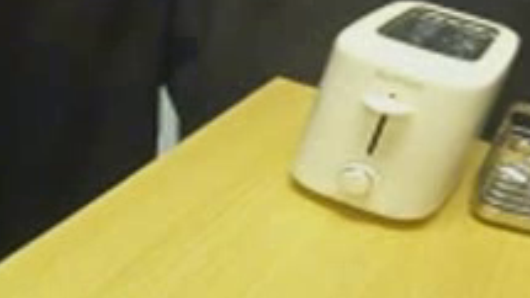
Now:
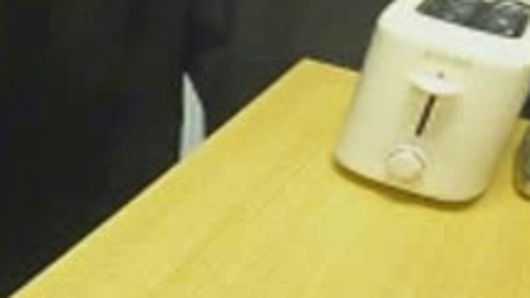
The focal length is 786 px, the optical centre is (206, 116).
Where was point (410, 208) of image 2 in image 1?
[360, 225]
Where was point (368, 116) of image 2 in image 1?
[322, 134]
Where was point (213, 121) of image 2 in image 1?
[183, 135]
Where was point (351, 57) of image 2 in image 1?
[311, 76]
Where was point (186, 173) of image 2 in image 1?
[139, 184]
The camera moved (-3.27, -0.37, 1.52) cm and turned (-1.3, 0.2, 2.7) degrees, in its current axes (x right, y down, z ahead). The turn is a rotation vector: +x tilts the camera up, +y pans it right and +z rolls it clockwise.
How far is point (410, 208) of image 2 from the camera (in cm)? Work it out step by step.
Same point in image 1: (360, 225)
Lens distortion: too large to triangulate
Depth by eye ≈ 58.5 cm
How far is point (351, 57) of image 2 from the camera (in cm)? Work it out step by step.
Same point in image 1: (311, 76)
Lens distortion: too large to triangulate
Depth by eye ≈ 80.1 cm
